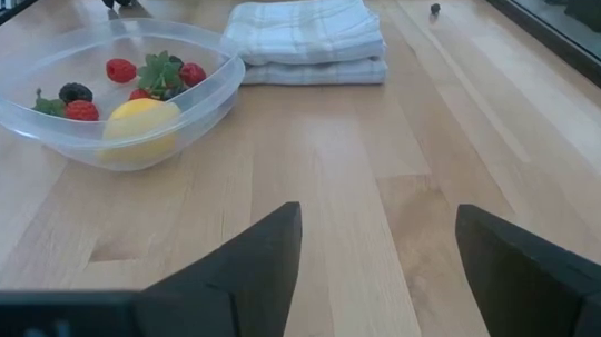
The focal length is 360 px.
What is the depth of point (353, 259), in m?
0.224
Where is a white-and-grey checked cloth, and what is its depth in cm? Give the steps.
Position in the image: (313, 31)
Edges: (222, 41), (378, 21)
Size in pixels = sqrt((378 - 222)^2 + (41 - 21)^2) = 157 px
Real size ≈ 15.7 cm
Depth = focal length * real size / size in pixels = 360 * 15.7 / 157 = 36.0 cm
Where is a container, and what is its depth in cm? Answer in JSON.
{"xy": [68, 59], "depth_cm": 32.3}
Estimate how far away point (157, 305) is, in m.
0.043
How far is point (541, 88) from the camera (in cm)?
39.3
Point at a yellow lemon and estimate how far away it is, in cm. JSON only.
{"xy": [145, 114], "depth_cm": 24.4}
